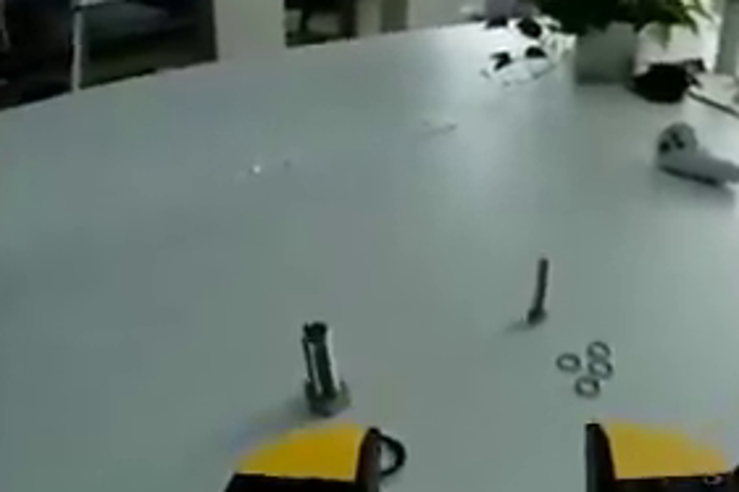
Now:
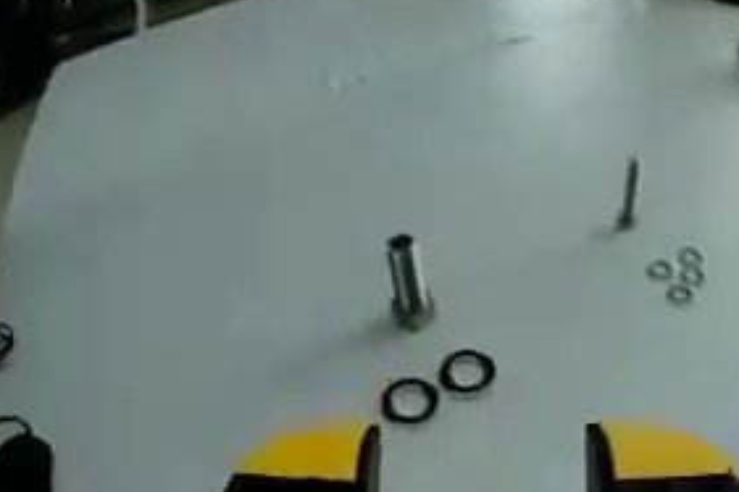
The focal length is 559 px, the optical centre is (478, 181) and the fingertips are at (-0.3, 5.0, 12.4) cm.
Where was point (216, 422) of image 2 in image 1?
out of view
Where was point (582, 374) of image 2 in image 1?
[492, 461]
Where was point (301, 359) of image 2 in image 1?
[216, 437]
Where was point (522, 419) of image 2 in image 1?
out of view
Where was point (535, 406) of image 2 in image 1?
[449, 488]
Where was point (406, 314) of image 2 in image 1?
[319, 399]
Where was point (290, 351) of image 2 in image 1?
[206, 428]
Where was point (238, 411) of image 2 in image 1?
[156, 483]
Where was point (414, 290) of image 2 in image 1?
[327, 376]
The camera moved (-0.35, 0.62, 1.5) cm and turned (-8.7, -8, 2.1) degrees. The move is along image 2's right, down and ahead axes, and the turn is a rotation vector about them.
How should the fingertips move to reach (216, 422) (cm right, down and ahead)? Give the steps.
Match in image 1: out of view, so can't triangulate
Depth ≈ 30.3 cm
Right of the camera ≈ -16.6 cm
Down from the camera ≈ 15.3 cm
Offset = (right, down, depth) - fingertips = (-16.6, 15.3, 30.3) - (-0.3, 5.0, 12.4) = (-16.3, 10.3, 17.9) cm
Between the fingers? no
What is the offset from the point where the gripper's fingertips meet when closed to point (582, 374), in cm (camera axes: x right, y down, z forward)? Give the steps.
Match in image 1: (492, 461)
Lens distortion: too large to triangulate
Depth ≈ 32.7 cm
Right of the camera ≈ 6.5 cm
Down from the camera ≈ 12.0 cm
Offset = (right, down, depth) - fingertips = (6.5, 12.0, 32.7) - (-0.3, 5.0, 12.4) = (6.8, 7.0, 20.3) cm
Between the fingers? no
